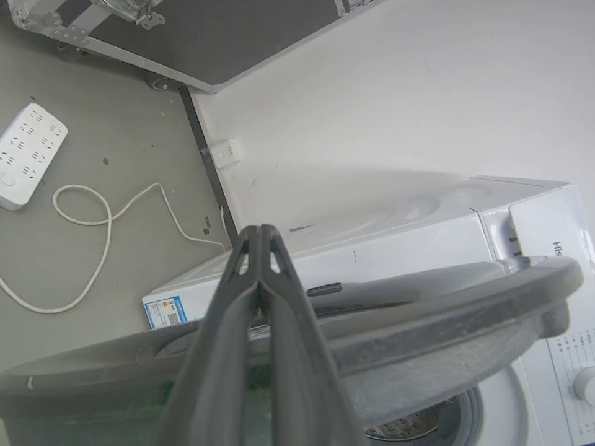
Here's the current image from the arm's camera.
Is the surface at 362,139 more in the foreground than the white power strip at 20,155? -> No.
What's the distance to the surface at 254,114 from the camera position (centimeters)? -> It's 119.1 centimeters away.
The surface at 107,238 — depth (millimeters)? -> About 690 millimeters from the camera.
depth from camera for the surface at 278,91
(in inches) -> The depth is 45.5 inches.
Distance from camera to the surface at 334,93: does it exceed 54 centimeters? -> Yes.
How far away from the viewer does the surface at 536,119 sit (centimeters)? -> Roughly 93.2 centimeters from the viewpoint.
